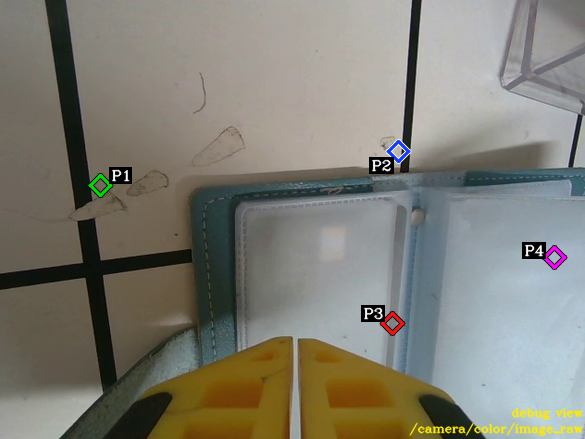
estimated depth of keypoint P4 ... 117 mm
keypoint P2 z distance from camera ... 126 mm
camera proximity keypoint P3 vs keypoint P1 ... keypoint P1
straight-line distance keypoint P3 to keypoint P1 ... 103 mm
